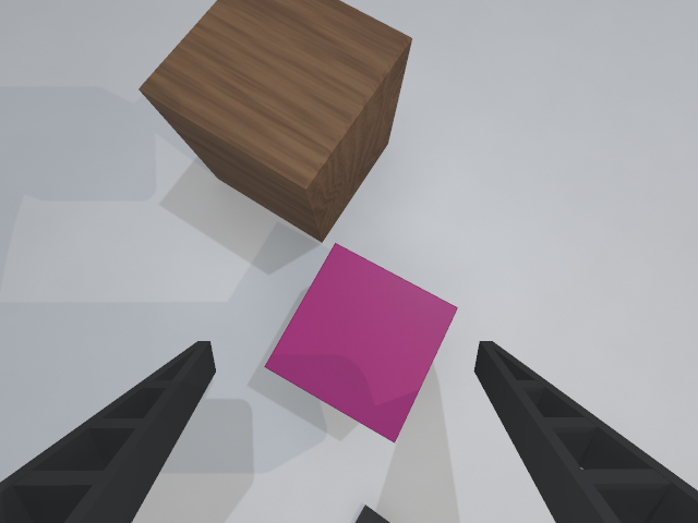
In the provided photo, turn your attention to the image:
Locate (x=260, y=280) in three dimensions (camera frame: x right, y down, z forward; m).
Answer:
(-0.042, 0.009, 0.144)

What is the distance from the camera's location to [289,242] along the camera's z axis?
148 millimetres

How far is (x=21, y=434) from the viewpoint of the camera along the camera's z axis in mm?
130

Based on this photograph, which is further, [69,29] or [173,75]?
[69,29]

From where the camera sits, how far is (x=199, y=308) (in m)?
0.141

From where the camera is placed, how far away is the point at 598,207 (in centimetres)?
15.3

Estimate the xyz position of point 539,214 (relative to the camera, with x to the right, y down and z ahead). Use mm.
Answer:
(94, -23, 152)

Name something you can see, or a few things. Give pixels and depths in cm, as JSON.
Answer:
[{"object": "block", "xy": [362, 341], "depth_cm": 9.5}]

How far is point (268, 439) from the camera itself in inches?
5.14

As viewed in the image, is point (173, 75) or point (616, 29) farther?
point (616, 29)

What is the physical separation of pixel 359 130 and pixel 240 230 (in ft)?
0.257

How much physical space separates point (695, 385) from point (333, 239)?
174 millimetres

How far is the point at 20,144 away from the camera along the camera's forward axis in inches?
6.18

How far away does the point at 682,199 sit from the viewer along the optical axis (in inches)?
6.05

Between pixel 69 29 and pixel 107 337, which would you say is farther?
pixel 69 29

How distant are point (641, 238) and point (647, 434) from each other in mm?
89

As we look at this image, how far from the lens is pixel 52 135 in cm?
15.8

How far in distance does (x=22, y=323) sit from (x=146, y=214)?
7.2 cm
